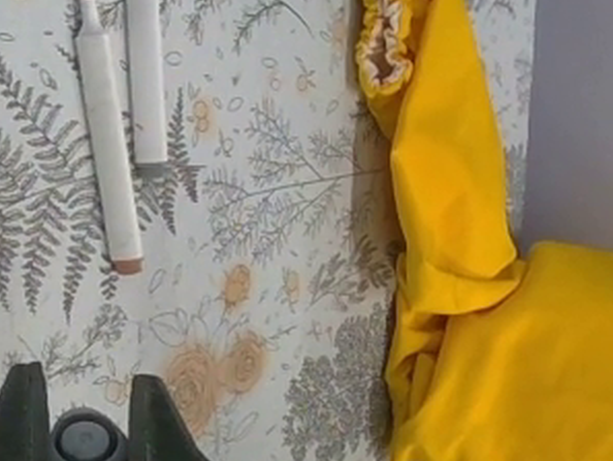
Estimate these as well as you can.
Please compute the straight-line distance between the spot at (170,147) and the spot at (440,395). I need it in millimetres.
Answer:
237
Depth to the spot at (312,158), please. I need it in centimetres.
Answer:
46.0
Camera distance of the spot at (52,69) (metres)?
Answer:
0.314
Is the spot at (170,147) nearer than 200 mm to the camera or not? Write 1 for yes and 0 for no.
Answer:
0
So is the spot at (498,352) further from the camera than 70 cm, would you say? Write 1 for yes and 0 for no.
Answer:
0
